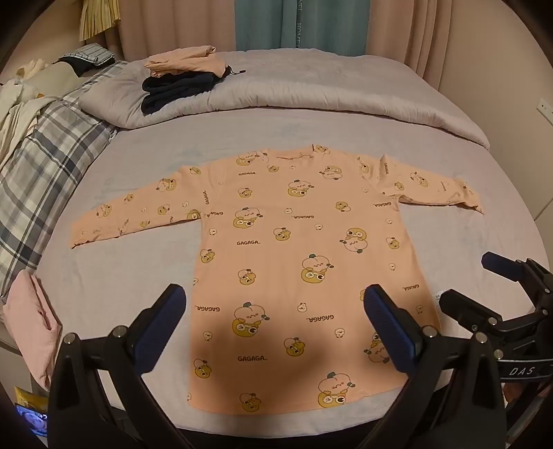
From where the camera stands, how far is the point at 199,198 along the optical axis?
365mm

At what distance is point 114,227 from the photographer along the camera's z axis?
1.078 ft

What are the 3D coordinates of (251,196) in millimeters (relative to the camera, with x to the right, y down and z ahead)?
(-45, -53, 368)

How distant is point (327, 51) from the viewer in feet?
3.02

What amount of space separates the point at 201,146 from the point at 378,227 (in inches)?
16.77

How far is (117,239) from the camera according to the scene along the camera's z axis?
12.39 inches

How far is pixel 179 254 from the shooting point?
0.987 feet

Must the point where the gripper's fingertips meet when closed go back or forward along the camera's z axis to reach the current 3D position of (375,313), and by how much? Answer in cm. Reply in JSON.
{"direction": "back", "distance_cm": 3.7}

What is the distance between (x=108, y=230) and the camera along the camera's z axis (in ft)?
1.06

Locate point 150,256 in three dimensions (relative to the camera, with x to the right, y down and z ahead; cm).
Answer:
(-20.3, 4.8, 29.8)

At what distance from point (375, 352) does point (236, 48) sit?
57.62 inches

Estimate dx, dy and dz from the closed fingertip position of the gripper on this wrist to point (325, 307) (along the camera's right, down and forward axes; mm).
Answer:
(61, 67, 122)

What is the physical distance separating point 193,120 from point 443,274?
724mm

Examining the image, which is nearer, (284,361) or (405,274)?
(284,361)

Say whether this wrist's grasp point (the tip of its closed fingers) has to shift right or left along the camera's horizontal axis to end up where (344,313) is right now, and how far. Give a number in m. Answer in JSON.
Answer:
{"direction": "right", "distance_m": 0.085}

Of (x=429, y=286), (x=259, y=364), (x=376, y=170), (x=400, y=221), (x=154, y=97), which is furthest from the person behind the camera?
(x=154, y=97)

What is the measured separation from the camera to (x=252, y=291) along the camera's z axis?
26.8 centimetres

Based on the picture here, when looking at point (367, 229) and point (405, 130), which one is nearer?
point (367, 229)

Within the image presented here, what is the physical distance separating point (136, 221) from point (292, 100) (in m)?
0.52

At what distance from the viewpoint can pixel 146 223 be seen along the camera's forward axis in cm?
33.2

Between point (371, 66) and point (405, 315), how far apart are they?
120.8 cm

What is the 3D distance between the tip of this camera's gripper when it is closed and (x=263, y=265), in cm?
16.1

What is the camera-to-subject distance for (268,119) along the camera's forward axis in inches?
21.08

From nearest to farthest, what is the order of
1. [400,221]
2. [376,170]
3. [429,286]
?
[429,286]
[400,221]
[376,170]

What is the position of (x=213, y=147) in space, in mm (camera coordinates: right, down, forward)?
(-150, -186, 463)

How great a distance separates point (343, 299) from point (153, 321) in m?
0.24

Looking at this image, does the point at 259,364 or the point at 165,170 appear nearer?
the point at 259,364
